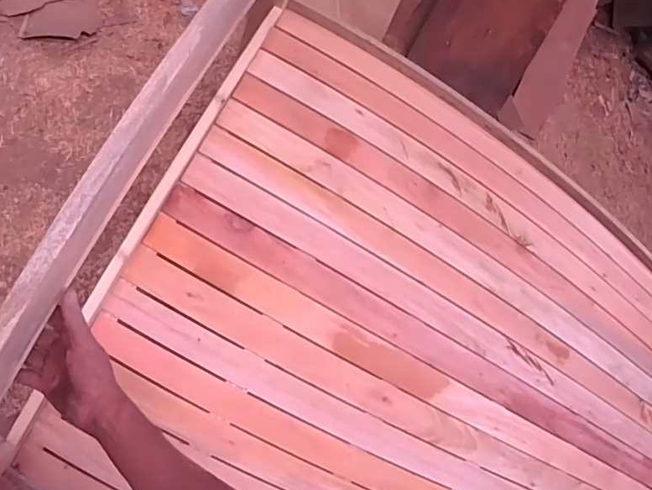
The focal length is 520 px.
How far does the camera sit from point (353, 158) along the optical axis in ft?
3.711

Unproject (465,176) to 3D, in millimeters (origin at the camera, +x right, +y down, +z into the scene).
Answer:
(345, -159, 1216)

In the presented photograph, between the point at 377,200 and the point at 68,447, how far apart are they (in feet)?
2.670

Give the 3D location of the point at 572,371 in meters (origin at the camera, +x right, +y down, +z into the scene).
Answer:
(0.665, 0.327, 1.220)

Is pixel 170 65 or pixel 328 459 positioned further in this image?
pixel 328 459

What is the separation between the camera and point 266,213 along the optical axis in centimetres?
104.6

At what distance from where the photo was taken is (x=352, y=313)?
106.9 centimetres

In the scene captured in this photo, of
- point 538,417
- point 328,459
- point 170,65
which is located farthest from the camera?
point 538,417

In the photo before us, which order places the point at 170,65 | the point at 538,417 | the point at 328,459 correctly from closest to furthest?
the point at 170,65 < the point at 328,459 < the point at 538,417

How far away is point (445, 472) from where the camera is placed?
1062 millimetres

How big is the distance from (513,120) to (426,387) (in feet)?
3.107

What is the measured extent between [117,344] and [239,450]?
0.315 meters

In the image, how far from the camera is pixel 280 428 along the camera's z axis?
3.161 feet

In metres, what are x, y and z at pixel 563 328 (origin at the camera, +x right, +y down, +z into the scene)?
(0.630, 0.214, 1.232)

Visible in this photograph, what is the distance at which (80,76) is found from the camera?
1.282 metres

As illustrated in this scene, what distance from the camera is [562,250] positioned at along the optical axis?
1.270 metres

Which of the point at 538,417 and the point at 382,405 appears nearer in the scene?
the point at 382,405

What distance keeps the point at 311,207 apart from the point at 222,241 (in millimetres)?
204

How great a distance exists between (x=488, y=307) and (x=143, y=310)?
76.7 centimetres

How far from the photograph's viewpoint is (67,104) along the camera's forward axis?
4.077 feet

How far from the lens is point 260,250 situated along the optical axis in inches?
40.51

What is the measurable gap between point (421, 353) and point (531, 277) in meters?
0.366
